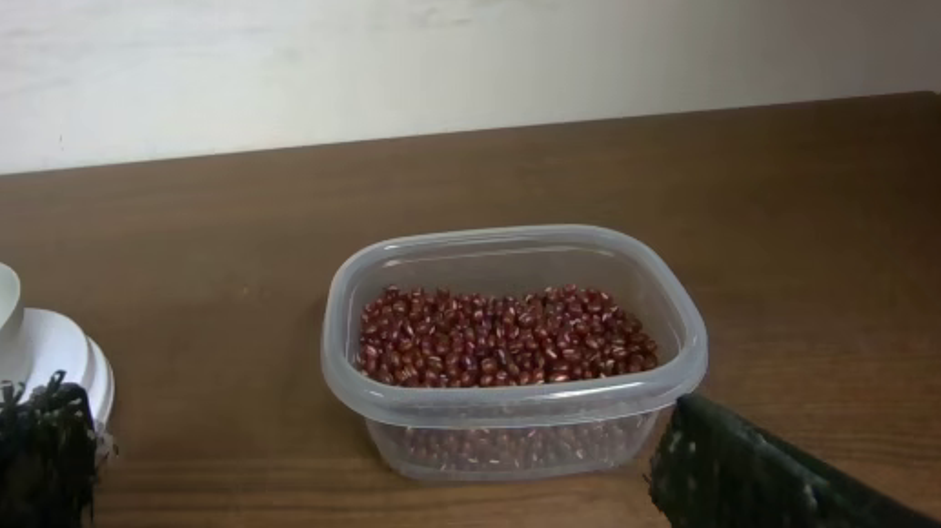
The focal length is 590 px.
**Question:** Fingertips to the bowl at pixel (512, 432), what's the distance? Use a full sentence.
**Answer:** Right now, the bowl at pixel (512, 432) is 16.2 cm from the gripper tips.

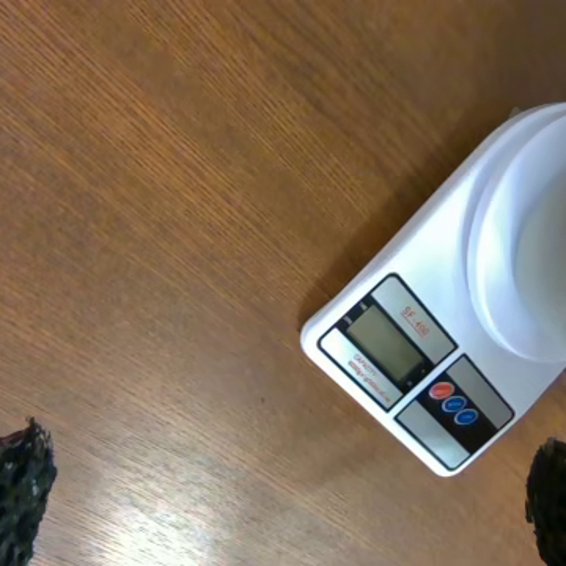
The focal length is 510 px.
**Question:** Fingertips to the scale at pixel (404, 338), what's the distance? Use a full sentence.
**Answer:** Right now, the scale at pixel (404, 338) is 19.2 cm from the gripper tips.

